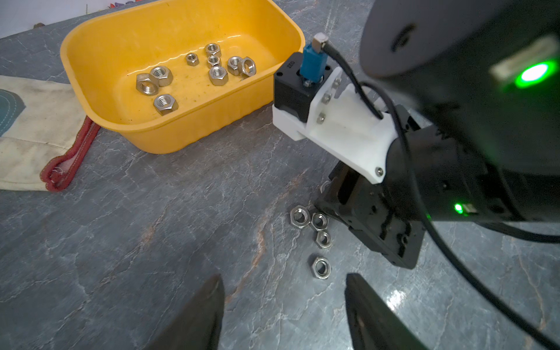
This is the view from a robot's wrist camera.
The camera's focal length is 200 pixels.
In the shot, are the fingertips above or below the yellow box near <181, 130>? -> The fingertips appear below the yellow box near <181, 130> in the shot.
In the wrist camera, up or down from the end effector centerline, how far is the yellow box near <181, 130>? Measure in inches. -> Approximately 1.3 inches up.
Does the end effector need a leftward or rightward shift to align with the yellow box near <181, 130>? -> Left.
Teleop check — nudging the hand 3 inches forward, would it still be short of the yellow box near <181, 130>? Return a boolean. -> True
